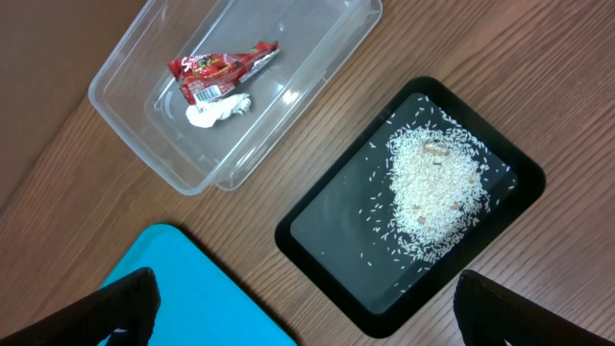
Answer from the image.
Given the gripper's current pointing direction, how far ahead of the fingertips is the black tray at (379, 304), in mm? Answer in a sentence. For the fingertips to be even with the black tray at (379, 304), the arm must advance 227 mm.
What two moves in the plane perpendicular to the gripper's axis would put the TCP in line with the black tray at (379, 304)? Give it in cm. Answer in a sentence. In the gripper's own frame, pointing the fingers straight at the black tray at (379, 304) calls for a shift of 9.6 cm right and 25.5 cm down.
